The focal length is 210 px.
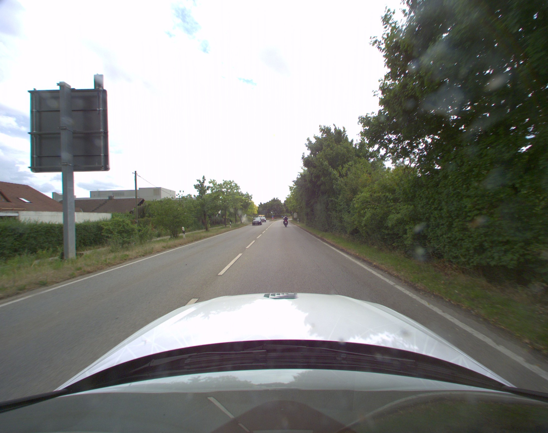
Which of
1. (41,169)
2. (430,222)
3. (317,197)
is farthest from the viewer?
(317,197)

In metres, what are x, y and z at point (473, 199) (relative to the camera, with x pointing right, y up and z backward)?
(4.10, 0.33, -4.30)

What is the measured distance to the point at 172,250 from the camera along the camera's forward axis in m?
10.7

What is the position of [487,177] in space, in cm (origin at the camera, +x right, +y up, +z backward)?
(393, 70, -384)

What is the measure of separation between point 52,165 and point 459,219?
15.1 metres

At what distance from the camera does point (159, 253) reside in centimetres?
968

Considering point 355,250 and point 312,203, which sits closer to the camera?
point 355,250

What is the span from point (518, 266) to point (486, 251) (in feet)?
1.59

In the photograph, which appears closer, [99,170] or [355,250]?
[355,250]

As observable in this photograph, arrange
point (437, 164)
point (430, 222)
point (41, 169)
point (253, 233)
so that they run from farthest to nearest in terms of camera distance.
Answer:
point (253, 233) > point (41, 169) > point (430, 222) > point (437, 164)

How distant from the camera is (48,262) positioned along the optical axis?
816cm

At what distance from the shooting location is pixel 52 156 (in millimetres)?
9136

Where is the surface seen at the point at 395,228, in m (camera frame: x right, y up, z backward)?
(4.06, -0.46, -7.08)

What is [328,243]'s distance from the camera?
1134 cm

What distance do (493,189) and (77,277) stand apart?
33.2ft

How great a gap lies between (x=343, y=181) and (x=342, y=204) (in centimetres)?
137

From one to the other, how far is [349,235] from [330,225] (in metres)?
4.20

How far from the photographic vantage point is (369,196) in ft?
27.6

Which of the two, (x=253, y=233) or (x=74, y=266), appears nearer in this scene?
(x=74, y=266)

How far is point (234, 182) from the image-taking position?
33050 mm

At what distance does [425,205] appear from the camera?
224 inches

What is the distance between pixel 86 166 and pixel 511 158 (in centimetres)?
1364

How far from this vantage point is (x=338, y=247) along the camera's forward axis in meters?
9.84
